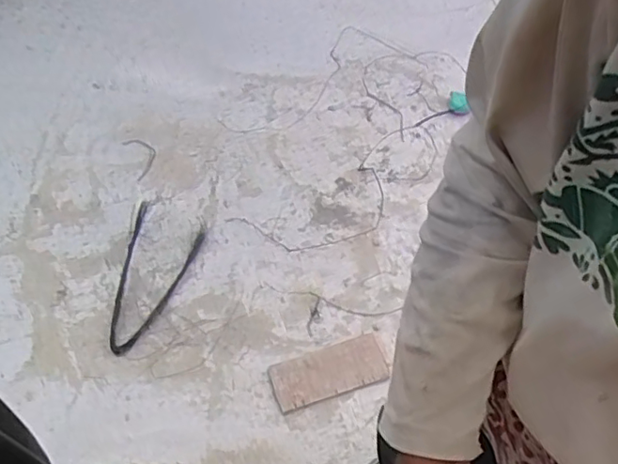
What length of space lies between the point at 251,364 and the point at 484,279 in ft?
3.89

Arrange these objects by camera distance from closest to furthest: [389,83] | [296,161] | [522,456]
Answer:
1. [522,456]
2. [296,161]
3. [389,83]

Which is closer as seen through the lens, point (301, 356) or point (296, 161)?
point (301, 356)

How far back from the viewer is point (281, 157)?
190.7 centimetres

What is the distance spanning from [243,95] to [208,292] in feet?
2.68

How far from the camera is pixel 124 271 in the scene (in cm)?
167.1

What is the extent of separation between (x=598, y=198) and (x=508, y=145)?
0.07 meters

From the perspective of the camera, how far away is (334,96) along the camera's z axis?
2086 mm

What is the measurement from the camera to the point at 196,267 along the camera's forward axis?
65.59 inches

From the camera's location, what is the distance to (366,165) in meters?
1.89

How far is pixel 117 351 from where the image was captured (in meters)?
1.52

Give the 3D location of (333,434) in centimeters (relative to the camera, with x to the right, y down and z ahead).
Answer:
(5.9, 48.3, 139.3)

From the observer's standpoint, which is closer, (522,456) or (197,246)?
(522,456)

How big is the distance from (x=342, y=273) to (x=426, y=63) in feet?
3.15

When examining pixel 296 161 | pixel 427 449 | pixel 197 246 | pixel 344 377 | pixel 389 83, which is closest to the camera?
pixel 427 449

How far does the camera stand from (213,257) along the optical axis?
1686 millimetres

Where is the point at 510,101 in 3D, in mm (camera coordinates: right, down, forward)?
(119, -77, 345)

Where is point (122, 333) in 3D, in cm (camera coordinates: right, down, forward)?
(-49.2, 26.9, 154.1)

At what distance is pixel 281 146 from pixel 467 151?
1561 mm

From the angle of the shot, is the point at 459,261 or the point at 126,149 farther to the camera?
the point at 126,149

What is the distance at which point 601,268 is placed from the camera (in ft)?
1.02

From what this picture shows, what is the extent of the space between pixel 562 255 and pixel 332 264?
1319mm

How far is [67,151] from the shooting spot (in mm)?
1915
